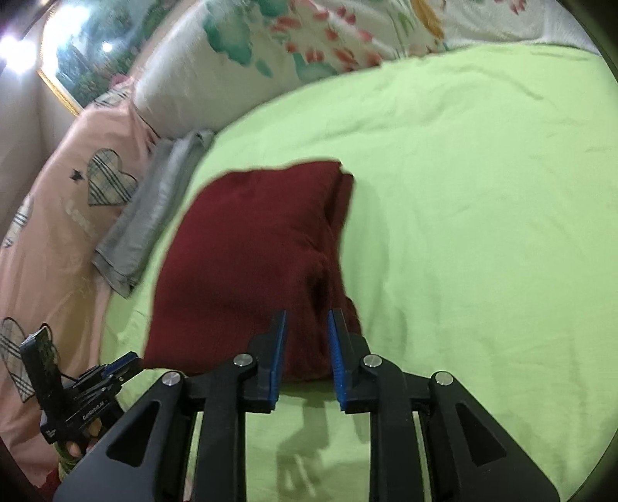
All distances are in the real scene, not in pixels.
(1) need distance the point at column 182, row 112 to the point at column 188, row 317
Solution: About 63.9 cm.
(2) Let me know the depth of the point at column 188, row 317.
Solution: About 18.5 cm.
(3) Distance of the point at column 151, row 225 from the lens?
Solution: About 48.1 cm.
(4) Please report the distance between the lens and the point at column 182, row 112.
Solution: About 53.9 cm.
